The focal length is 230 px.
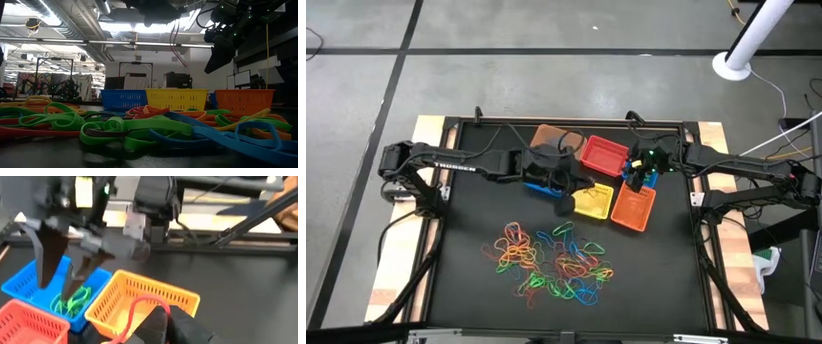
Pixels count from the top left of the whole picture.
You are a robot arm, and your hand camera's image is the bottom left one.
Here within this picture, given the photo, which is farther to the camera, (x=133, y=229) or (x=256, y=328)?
(x=133, y=229)

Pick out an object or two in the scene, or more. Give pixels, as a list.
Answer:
- red rubber band [130,316]

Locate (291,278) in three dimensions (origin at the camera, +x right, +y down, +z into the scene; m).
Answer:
(0.309, 0.042, 0.483)

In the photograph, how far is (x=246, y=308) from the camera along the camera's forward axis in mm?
418

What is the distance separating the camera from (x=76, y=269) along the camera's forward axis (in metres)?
0.25

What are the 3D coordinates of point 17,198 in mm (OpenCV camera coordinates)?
(-119, -55, 204)

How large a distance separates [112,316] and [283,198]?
407 millimetres

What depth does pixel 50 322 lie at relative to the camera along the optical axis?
1.092 feet

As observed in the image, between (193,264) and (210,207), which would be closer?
(193,264)

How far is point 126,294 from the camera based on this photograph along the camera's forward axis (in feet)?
1.39

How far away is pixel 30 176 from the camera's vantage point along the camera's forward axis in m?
0.19

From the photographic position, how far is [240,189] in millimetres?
723

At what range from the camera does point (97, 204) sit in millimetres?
250

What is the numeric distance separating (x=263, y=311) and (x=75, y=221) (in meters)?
0.37

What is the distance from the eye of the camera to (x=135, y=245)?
21.7 centimetres

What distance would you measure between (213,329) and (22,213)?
330 mm

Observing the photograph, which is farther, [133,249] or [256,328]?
[256,328]

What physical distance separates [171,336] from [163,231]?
1.458ft
